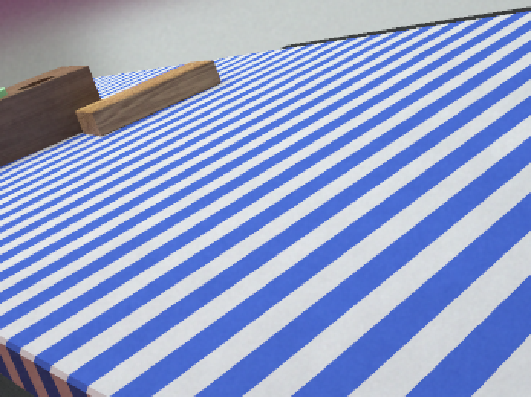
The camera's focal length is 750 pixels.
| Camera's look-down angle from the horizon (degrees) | 19 |
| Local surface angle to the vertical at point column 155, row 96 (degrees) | 1 |
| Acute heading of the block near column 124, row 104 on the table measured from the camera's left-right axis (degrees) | 35 |
